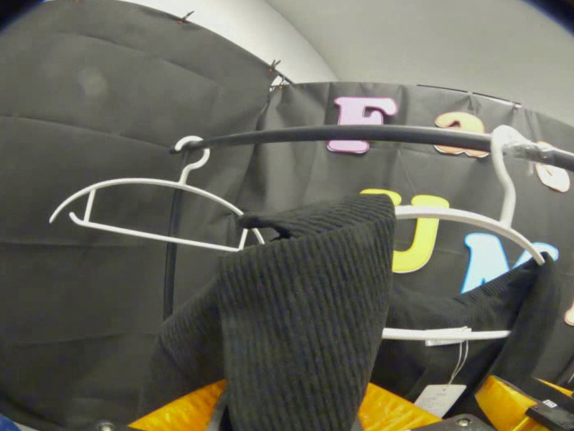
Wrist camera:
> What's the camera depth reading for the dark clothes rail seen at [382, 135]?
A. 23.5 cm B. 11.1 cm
A.
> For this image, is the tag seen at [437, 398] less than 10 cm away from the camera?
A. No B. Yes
A.
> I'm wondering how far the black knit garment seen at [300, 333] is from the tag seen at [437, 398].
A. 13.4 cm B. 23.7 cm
B.
